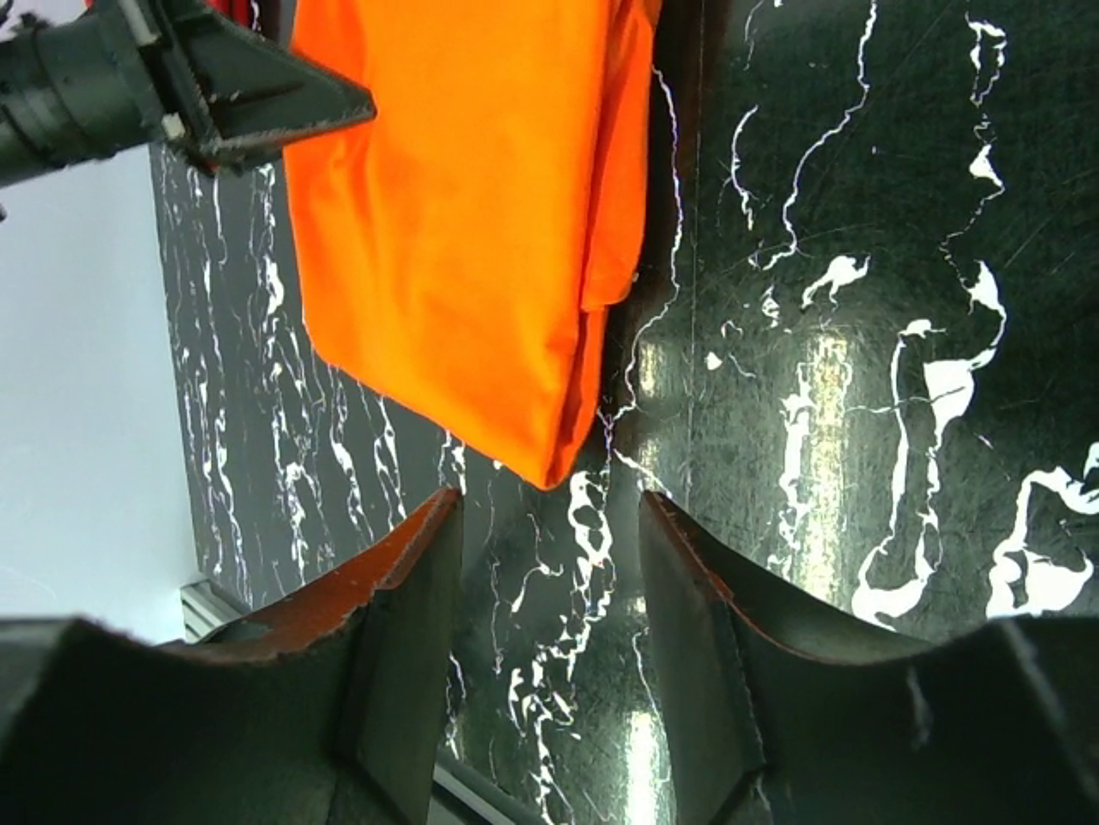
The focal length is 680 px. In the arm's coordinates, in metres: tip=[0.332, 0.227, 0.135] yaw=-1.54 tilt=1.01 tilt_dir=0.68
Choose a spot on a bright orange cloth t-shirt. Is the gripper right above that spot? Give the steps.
Bright orange cloth t-shirt: pixel (471, 222)
Going straight down, the gripper lands at: (793, 440)
Gap right in the picture ≈ -0.124 m
Gap up in the picture ≈ 0.085 m
Picture right, in the arm's axes = (cos(yaw), sin(yaw)) = (cos(-1.54), sin(-1.54)) = (0.031, -1.000)
Picture up, in the arm's axes = (-sin(yaw), cos(yaw)) = (1.000, 0.031)
Move = gap right * picture right + gap up * picture up = -0.124 * (0.031, -1.000) + 0.085 * (1.000, 0.031) = (0.081, 0.127) m
Goal = tip + move = (0.332, 0.227) + (0.081, 0.127) = (0.413, 0.354) m
Length of the move = sqrt(0.081^2 + 0.127^2) = 0.151 m
Lined up (within 0.02 m)? 0.151 >= 0.02, so no
